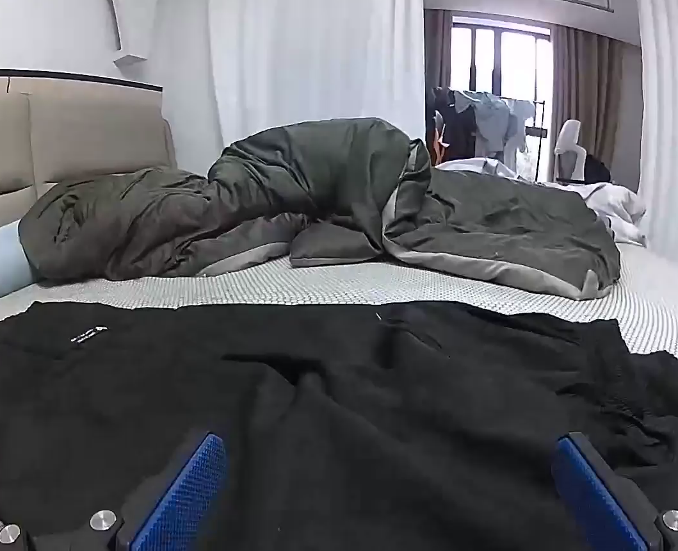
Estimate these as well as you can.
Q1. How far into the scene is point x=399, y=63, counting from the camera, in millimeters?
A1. 1736 millimeters.

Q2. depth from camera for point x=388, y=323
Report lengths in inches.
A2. 15.0 inches.

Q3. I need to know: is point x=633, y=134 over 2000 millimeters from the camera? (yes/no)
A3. Yes.

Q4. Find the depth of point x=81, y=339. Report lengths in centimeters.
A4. 43.6 centimeters.

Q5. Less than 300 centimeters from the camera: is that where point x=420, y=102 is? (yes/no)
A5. Yes.

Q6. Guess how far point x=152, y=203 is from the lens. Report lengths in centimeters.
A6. 81.6 centimeters.

